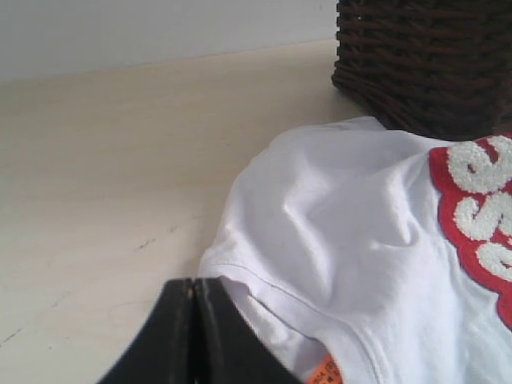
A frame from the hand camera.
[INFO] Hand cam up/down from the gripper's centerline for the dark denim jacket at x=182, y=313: not found
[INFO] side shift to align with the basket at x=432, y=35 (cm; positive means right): 18.8
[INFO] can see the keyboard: no
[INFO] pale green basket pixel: no pale green basket in this image
